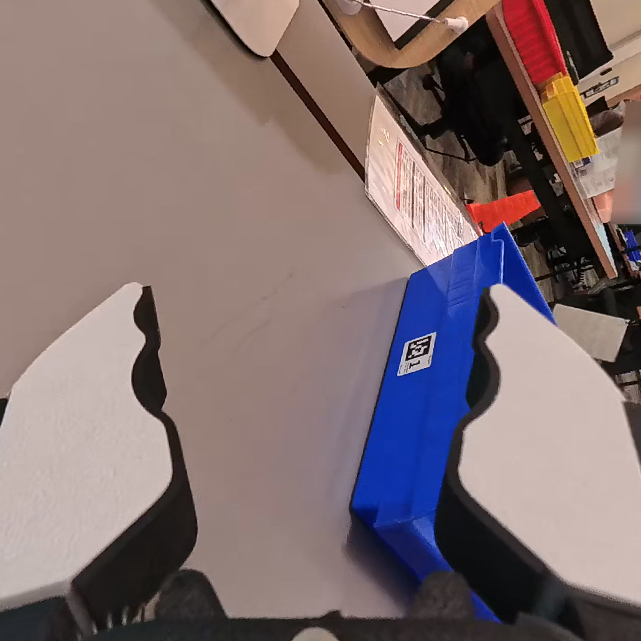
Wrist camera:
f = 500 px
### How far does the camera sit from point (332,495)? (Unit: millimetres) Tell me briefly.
Point (332,495) lies at roughly 315 mm from the camera.

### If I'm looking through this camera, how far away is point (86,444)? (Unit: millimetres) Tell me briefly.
The camera sees point (86,444) at a depth of 78 mm.

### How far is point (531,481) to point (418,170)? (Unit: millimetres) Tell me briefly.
The distance separating point (531,481) and point (418,170) is roughly 600 mm.

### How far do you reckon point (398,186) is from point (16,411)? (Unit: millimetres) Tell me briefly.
The vector from point (398,186) to point (16,411) has a length of 523 mm.

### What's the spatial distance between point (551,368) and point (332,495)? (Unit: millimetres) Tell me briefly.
The distance separating point (551,368) and point (332,495) is roughly 245 mm.

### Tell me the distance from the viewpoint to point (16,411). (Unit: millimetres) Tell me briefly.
The estimated depth of point (16,411) from the camera is 84 mm.

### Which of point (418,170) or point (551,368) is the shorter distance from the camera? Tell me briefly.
Out of point (418,170) and point (551,368), closest to the camera is point (551,368).

